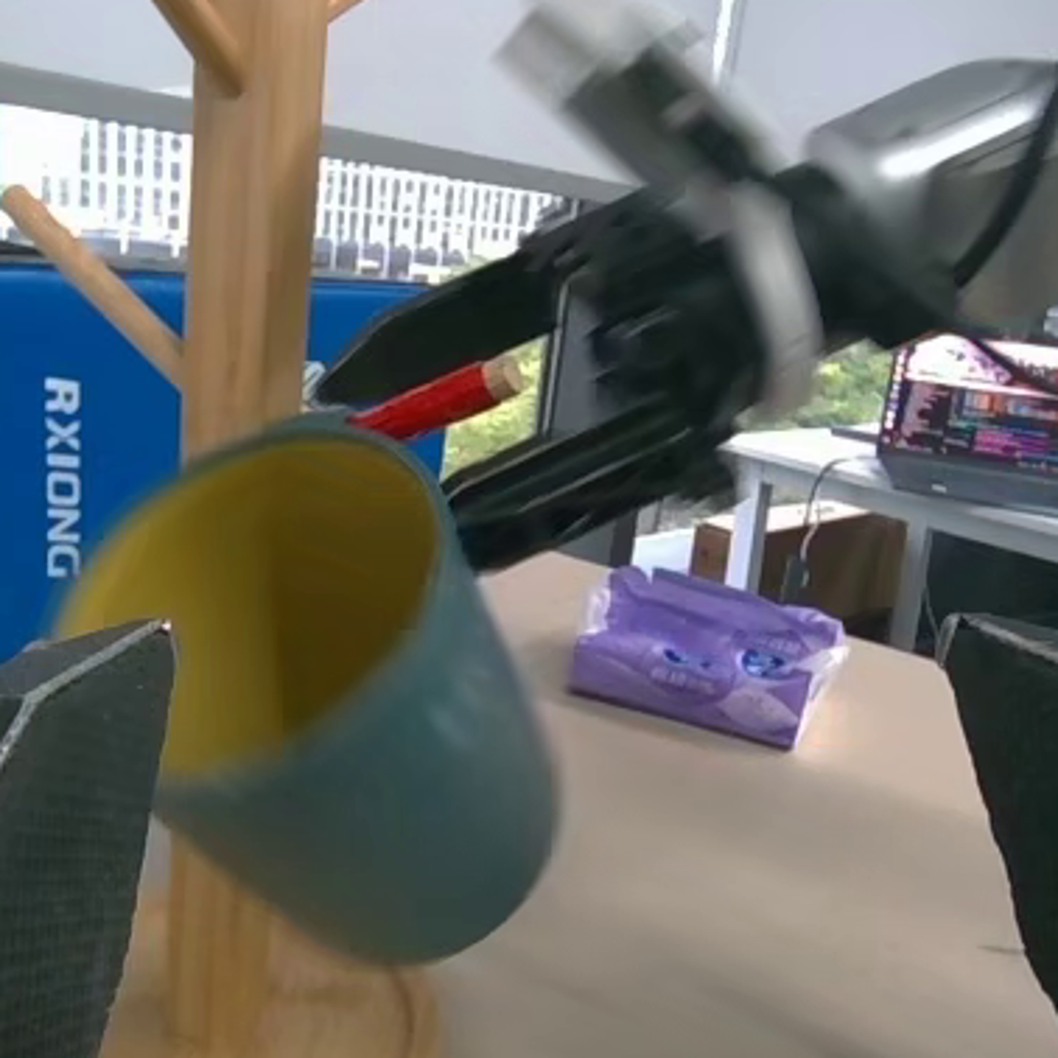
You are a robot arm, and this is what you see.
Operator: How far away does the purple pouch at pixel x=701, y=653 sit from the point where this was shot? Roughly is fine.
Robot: 55 cm, roughly.
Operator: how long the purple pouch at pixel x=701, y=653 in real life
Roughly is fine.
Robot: Approximately 12 cm.
